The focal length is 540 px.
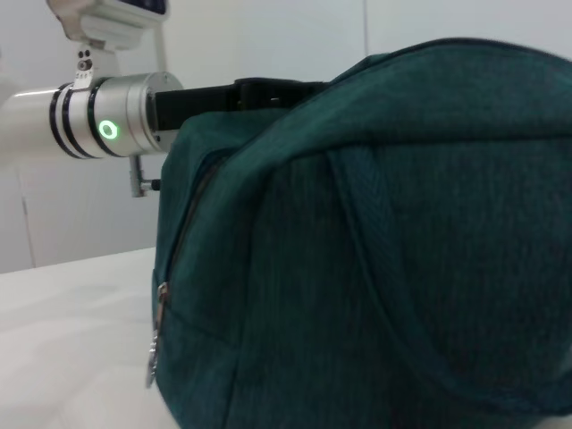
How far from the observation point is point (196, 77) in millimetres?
1197

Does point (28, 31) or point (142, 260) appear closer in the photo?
point (142, 260)

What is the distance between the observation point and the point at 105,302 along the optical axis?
1.857ft

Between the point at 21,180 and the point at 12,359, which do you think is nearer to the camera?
the point at 12,359

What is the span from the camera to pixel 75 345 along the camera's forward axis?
1.572ft

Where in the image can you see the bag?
[402, 249]

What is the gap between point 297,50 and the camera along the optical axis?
2.805 ft

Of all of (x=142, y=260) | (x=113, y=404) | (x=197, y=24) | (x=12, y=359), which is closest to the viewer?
(x=113, y=404)

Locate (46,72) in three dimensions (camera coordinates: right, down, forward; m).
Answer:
(-0.559, -0.328, 1.245)

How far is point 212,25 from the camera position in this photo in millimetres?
1084

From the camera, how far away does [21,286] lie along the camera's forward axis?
0.62 metres

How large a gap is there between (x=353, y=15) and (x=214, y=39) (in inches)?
17.38

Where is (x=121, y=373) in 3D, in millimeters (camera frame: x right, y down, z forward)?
(-133, 123, 428)

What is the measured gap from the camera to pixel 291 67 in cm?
87.5

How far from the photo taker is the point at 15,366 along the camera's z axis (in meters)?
0.46

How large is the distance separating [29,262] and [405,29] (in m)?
1.04

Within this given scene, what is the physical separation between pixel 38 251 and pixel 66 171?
7.96 inches

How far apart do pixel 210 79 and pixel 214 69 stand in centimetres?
3.0
